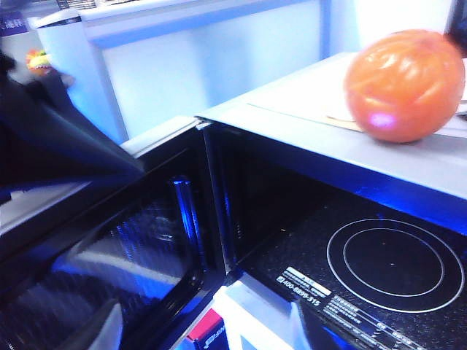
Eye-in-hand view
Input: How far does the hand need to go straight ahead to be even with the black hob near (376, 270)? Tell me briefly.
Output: About 236 mm.
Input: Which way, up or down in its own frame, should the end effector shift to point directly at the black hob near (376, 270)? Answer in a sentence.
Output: Move down.
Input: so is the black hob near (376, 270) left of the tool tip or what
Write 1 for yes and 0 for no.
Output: 0
